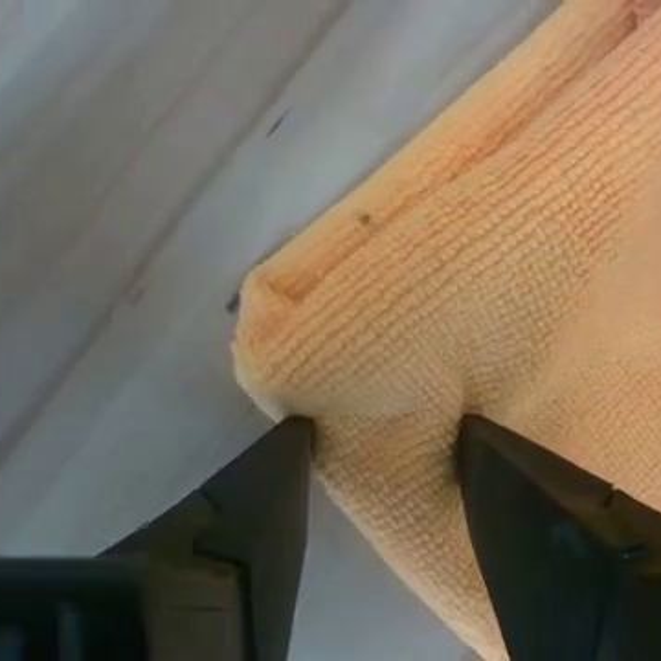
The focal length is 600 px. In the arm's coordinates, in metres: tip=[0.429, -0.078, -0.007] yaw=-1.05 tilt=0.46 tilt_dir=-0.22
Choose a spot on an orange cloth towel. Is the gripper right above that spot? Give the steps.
Orange cloth towel: pixel (608, 274)
Going straight down, the gripper lands at: (384, 436)
Error right in the picture ≈ 0.042 m
Error up in the picture ≈ 0.030 m
Picture right, in the arm's axes = (cos(yaw), sin(yaw)) = (cos(-1.05), sin(-1.05)) = (0.498, -0.867)
Picture up, in the arm's axes = (-sin(yaw), cos(yaw)) = (0.867, 0.498)
Move = error right * picture right + error up * picture up = 0.042 * (0.498, -0.867) + 0.030 * (0.867, 0.498) = (0.047, -0.021) m
Goal = tip + move = (0.429, -0.078) + (0.047, -0.021) = (0.476, -0.099) m
Length of the move = sqrt(0.047^2 + (-0.021)^2) = 0.051 m
Lined up (within 0.02 m)? 0.051 >= 0.02, so no
